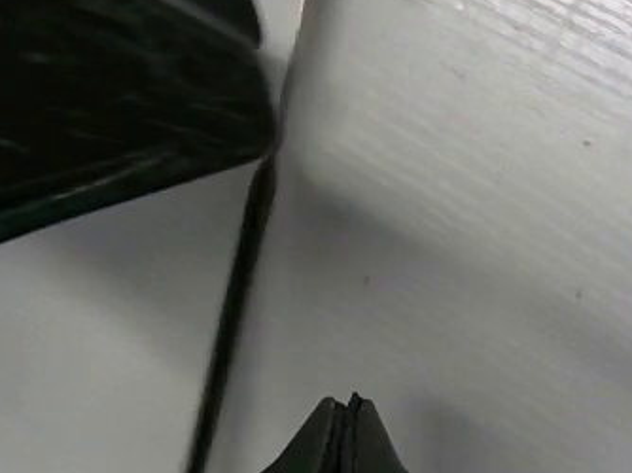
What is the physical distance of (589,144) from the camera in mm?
194

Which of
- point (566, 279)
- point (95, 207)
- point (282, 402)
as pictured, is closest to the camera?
point (95, 207)

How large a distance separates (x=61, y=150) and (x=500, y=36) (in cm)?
14.4

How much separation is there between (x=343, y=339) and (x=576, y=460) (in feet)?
0.253

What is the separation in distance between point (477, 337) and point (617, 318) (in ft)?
0.128

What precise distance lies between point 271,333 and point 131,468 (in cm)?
7.4

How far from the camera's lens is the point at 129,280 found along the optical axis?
0.243m

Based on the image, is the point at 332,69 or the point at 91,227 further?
the point at 91,227

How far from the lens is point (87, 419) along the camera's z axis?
0.255 metres

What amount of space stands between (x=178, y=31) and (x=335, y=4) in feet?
0.444

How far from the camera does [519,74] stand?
19.8cm

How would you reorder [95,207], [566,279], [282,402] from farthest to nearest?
[282,402] > [566,279] > [95,207]

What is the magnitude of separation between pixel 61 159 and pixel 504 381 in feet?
0.512

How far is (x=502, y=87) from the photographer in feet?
0.656

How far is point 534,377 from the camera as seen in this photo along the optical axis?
20.5cm

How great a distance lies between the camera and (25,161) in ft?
0.275

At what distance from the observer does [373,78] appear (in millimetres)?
211

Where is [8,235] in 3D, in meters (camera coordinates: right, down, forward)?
(-0.034, 0.000, 0.086)

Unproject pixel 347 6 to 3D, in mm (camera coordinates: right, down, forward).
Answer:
(9, -62, 211)

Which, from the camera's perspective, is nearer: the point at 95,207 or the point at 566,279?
the point at 95,207

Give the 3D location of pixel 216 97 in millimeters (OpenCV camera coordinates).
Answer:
(-11, -15, 87)

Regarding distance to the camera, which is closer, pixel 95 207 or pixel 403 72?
pixel 95 207

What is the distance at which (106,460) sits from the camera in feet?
0.836
